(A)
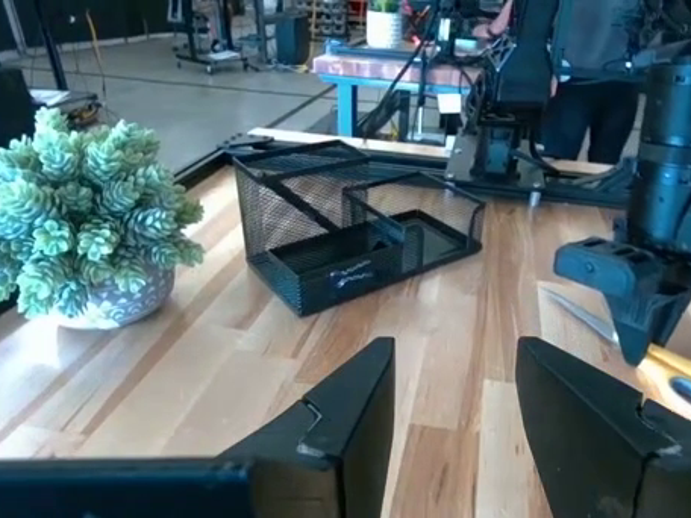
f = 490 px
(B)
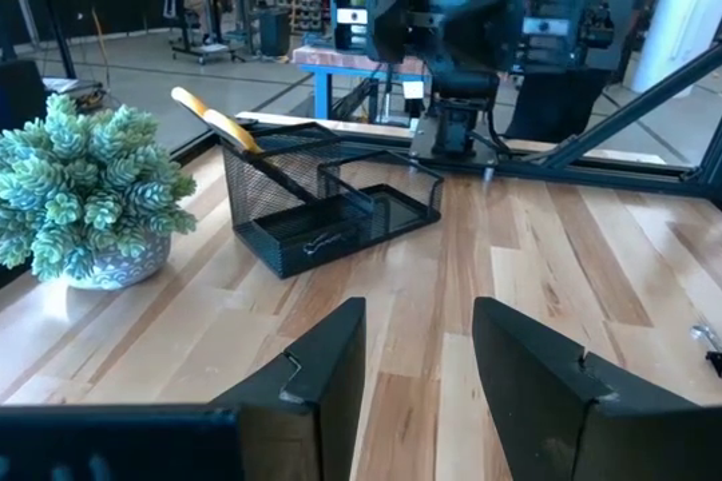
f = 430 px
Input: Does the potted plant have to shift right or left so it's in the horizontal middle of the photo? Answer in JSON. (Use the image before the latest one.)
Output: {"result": "right"}
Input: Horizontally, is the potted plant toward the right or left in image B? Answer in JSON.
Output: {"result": "left"}
